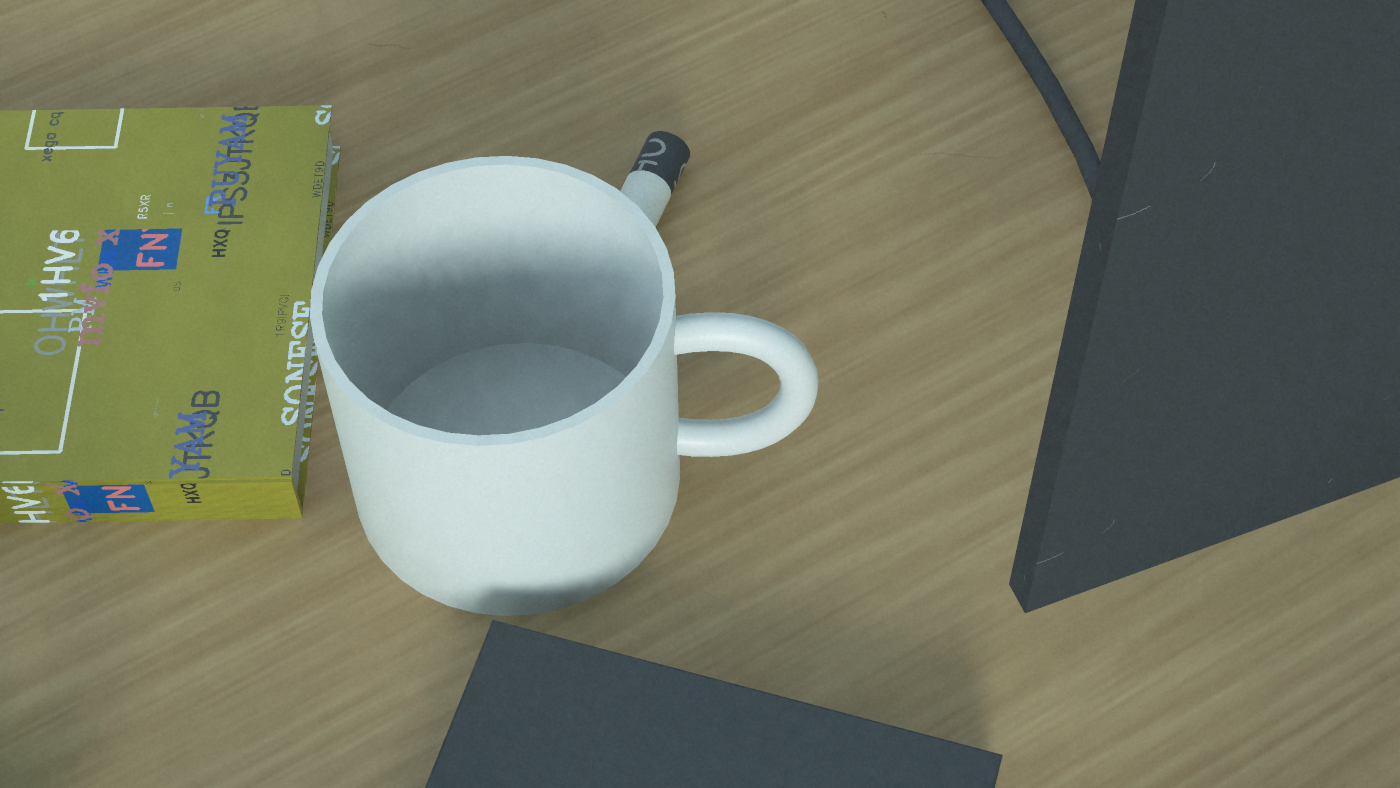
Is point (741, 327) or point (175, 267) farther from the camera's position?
point (175, 267)

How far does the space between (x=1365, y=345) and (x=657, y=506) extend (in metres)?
0.205

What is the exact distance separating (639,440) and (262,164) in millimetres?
173

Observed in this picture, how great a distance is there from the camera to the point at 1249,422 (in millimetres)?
452

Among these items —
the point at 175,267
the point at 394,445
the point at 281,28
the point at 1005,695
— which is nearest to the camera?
the point at 394,445

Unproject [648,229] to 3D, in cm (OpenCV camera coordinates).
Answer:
(-1.3, -4.2, 55.3)

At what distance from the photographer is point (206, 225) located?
0.635 metres

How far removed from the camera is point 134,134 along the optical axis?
0.655 m

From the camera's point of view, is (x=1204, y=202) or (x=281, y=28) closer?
(x=1204, y=202)

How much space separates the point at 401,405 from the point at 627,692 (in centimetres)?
12.1

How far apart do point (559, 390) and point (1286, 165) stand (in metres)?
0.282

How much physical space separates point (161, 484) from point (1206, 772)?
28.4 centimetres

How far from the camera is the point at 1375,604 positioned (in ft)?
1.911

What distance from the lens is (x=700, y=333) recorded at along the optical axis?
0.547 m

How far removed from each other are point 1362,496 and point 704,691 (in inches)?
7.70

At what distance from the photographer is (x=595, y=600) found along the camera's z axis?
23.03 inches

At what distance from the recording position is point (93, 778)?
556mm

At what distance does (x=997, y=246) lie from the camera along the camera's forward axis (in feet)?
2.144

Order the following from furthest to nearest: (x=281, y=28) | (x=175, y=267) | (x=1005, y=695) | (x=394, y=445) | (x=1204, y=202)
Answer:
(x=281, y=28) > (x=175, y=267) > (x=1005, y=695) > (x=394, y=445) > (x=1204, y=202)

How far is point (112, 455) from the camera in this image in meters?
0.589

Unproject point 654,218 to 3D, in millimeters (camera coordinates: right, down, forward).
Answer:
(-13, -52, 648)

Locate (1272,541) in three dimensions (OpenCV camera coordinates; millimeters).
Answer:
(156, 40, 594)

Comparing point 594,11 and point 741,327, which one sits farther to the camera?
point 594,11
